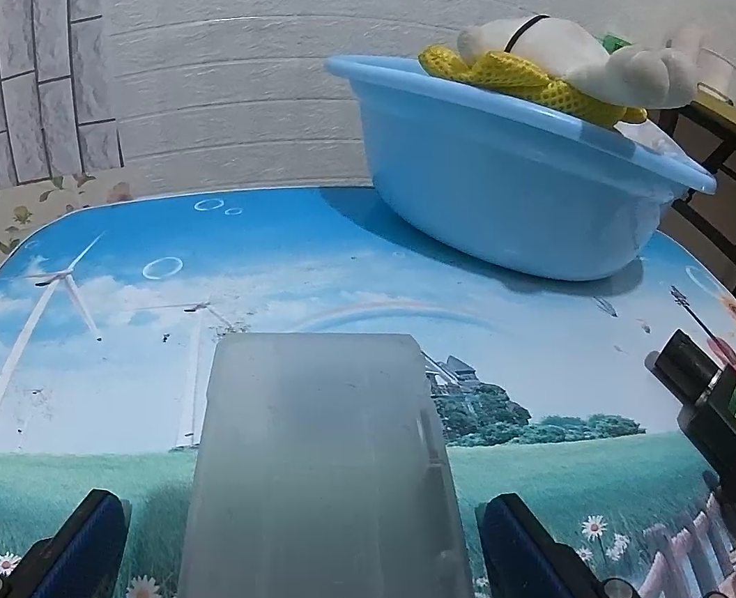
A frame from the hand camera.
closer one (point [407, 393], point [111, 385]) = Point [407, 393].
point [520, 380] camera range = 160 mm.
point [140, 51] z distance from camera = 523 mm.
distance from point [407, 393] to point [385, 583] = 49 mm.
